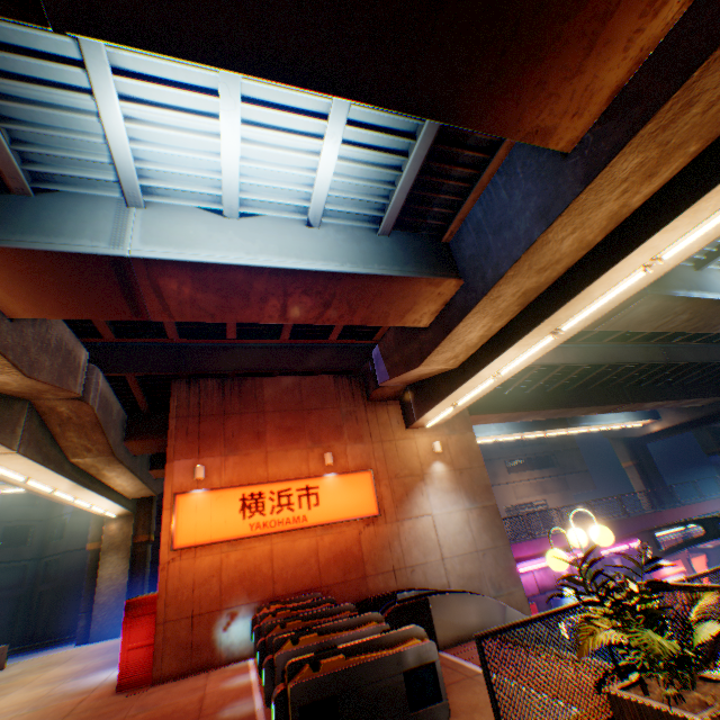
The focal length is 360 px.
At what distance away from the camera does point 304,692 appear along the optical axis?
425cm

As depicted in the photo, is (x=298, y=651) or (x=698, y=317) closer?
(x=298, y=651)

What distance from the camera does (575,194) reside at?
5961 mm

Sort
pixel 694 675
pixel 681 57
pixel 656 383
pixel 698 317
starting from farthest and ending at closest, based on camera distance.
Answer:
pixel 656 383, pixel 698 317, pixel 681 57, pixel 694 675

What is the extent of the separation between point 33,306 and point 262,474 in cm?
807

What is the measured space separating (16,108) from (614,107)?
9.05m

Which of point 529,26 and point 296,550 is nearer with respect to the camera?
point 529,26

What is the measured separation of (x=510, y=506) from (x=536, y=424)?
1885 centimetres

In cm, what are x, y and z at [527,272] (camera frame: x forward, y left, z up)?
(763, -354, 185)

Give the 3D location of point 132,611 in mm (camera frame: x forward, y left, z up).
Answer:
(10109, 6397, -7061)

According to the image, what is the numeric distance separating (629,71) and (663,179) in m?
1.81

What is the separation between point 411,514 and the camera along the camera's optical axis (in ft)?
44.3

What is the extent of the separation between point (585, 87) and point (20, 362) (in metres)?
11.5

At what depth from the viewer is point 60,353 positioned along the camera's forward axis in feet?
30.9

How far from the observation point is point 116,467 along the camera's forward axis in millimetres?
15148

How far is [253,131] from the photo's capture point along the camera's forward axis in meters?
6.39

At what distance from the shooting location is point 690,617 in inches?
164

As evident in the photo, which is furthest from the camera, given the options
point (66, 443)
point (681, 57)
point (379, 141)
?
point (66, 443)

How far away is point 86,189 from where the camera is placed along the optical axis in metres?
6.88

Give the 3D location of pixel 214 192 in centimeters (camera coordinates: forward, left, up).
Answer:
(732, 296, 340)

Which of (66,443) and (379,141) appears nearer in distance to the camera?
(379,141)

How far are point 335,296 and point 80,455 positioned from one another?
11855 millimetres

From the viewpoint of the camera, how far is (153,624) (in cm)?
1010
